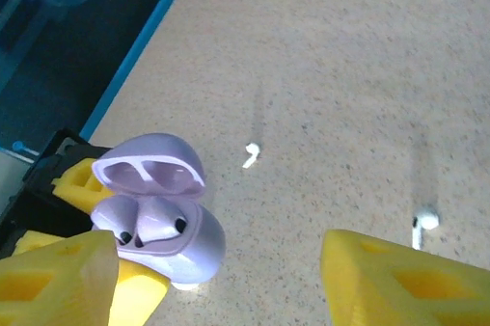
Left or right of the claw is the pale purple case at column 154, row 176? left
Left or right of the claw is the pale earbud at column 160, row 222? left
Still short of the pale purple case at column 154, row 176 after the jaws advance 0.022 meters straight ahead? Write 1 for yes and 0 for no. 1
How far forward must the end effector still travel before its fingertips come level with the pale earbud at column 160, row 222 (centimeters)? approximately 1.9 centimeters
